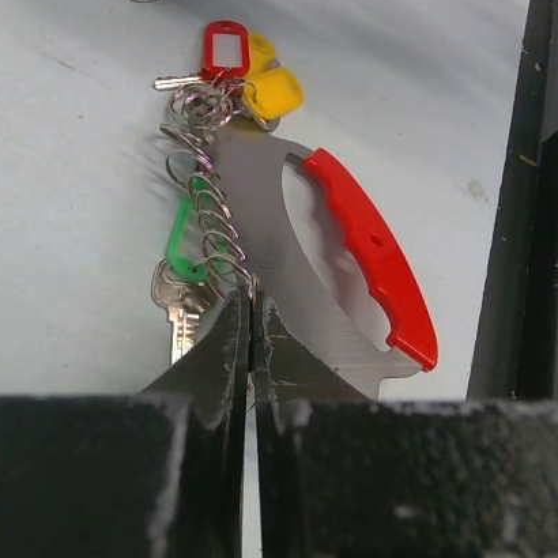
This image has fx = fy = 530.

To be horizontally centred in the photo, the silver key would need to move right.
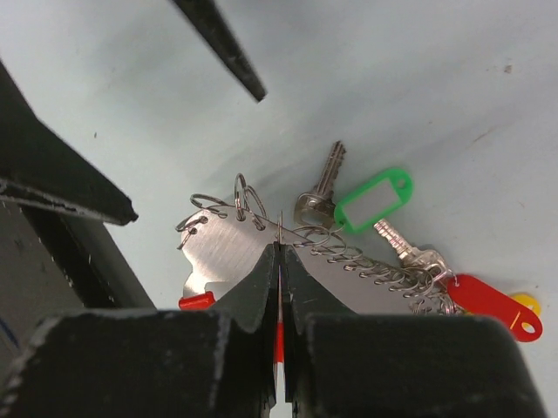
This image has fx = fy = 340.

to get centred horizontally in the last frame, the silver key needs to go left.
